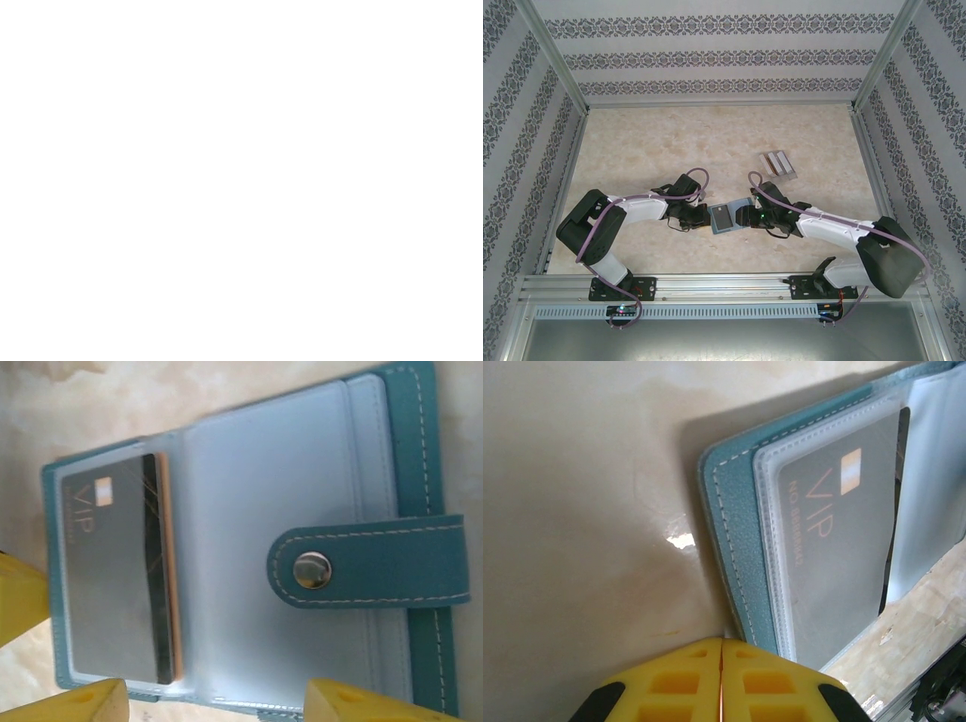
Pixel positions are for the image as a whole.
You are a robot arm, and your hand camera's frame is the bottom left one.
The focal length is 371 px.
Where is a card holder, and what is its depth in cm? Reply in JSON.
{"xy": [290, 497], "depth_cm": 11.0}
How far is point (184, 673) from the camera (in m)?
0.136
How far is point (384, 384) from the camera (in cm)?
10.0
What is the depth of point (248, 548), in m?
0.118
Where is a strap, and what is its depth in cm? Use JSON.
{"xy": [383, 562], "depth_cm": 9.3}
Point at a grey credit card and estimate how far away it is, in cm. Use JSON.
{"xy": [111, 572], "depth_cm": 14.7}
